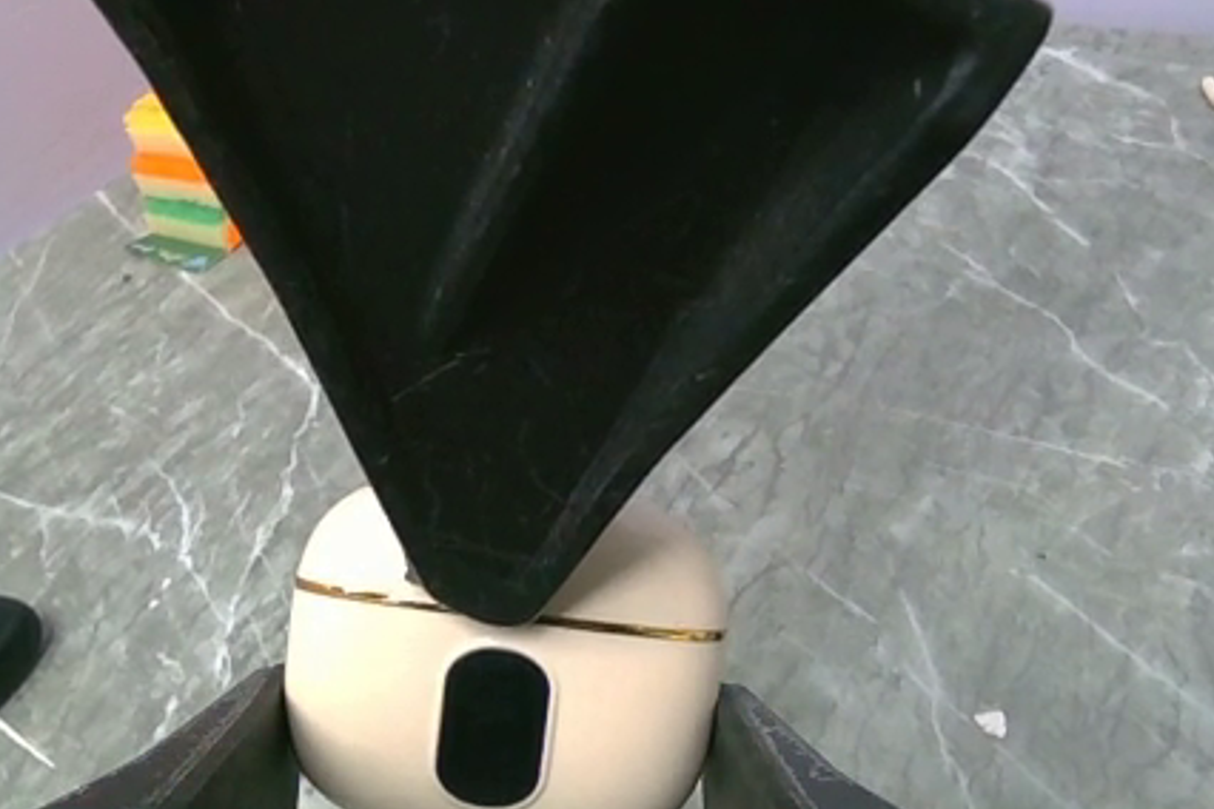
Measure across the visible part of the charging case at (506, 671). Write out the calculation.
Physical size ≈ 5.1 cm
Edges: (286, 660), (719, 683)
Size in the image = √((719 - 286)² + (683 - 660)²) = 434 px
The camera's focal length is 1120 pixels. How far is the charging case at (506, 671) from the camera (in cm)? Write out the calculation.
Distance from the camera = focal length · physical size / size in the image = 1120 · 5.1 / 434 = 13.2 cm
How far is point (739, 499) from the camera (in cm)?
40.2
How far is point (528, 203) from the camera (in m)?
0.09
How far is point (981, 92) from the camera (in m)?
0.07
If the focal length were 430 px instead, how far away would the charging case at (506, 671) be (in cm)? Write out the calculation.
Distance from the camera = focal length · physical size / size in the image = 430 · 5.1 / 434 = 5.1 cm
